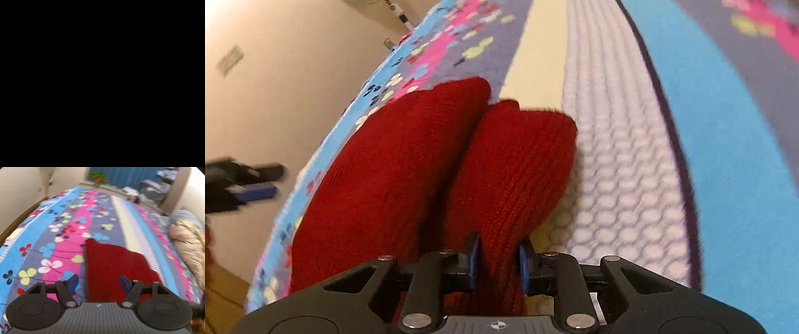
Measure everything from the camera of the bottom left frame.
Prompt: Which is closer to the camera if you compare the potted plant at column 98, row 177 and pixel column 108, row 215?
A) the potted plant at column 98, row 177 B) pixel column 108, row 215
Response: B

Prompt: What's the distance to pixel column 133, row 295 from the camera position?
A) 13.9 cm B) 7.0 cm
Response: B

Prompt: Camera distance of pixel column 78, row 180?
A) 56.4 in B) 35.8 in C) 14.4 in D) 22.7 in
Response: A

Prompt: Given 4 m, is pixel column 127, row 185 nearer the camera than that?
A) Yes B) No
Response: A

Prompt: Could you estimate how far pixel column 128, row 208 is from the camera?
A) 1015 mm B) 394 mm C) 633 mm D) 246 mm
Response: A

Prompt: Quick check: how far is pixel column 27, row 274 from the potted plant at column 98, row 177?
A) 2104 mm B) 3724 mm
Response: A

